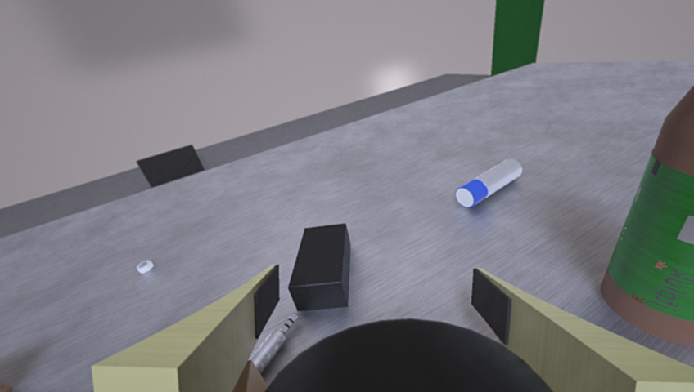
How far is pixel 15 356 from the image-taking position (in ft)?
0.594

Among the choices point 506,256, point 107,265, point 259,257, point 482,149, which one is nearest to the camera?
point 506,256

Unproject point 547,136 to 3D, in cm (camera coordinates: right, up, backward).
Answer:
(22.5, 6.6, -31.4)

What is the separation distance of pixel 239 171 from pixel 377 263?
11.02 inches

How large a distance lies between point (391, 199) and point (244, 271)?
0.139m

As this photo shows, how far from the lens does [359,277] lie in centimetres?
18.5

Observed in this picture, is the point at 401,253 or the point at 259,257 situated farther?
the point at 259,257

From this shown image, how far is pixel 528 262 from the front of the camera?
6.75 inches

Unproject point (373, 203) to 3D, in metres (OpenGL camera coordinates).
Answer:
(0.025, -0.006, -0.262)

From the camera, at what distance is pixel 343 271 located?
0.167m

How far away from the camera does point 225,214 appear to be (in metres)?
0.293

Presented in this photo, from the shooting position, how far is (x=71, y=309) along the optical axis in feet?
0.691

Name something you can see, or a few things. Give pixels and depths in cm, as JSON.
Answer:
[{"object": "nut", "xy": [145, 266], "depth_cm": 23.1}, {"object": "block", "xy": [321, 269], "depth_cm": 16.8}, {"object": "battery", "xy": [487, 182], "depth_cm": 22.6}, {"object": "plug", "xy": [271, 345], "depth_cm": 14.5}]

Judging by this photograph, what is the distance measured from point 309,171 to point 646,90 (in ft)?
1.542

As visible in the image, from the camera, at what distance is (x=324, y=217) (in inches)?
10.05

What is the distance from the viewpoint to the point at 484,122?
1.267 feet

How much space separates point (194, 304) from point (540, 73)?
702 mm

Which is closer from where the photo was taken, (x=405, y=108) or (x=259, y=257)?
(x=259, y=257)
